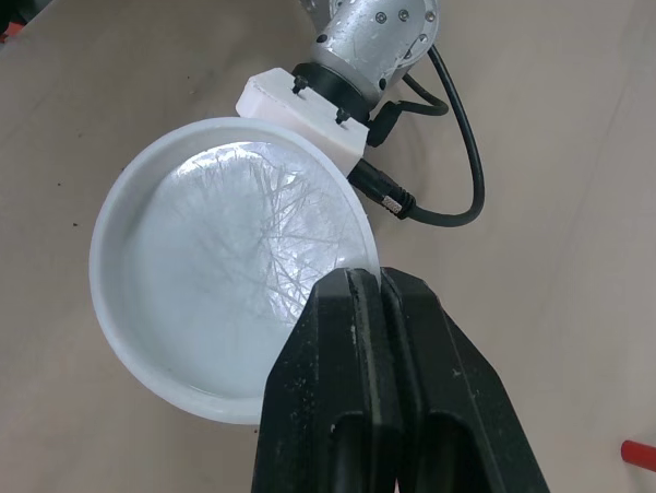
The distance from the camera to the lid at (214, 272) comes out to 11.0 cm.
Taking the spot at pixel (210, 357) as the reference, the spot at pixel (97, 168) is farther away by 11.3 cm.
Looking at the spot at pixel (60, 114) and the spot at pixel (165, 301), the one further back is the spot at pixel (60, 114).
The estimated depth of the spot at pixel (162, 155) from the camera is 10.3 cm.
The camera is separated from the spot at pixel (253, 301) by 11.1 cm.
Looking through the camera, the spot at pixel (548, 259) is about 34.7 cm away.
The spot at pixel (97, 168) and the lid at (214, 272) sit about 15.1 cm from each other.
The spot at pixel (210, 357) and the spot at pixel (165, 301) sit about 1.8 cm from each other.
